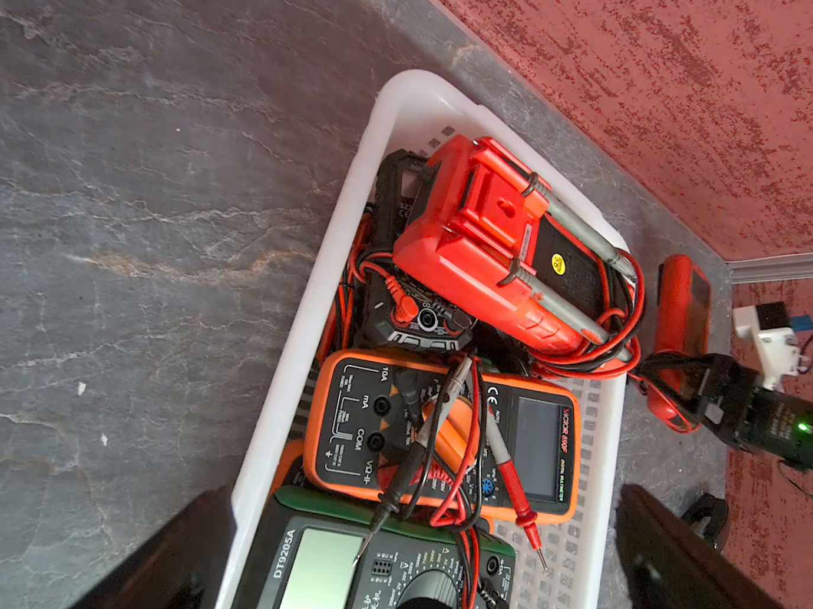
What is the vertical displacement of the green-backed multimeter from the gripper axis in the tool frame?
127 mm down.
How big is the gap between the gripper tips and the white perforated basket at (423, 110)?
205 mm.
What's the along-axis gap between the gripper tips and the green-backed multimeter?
47 mm.
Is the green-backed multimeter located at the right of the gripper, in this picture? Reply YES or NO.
NO.
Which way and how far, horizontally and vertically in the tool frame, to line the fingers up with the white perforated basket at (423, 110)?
1 mm right; 67 mm up.
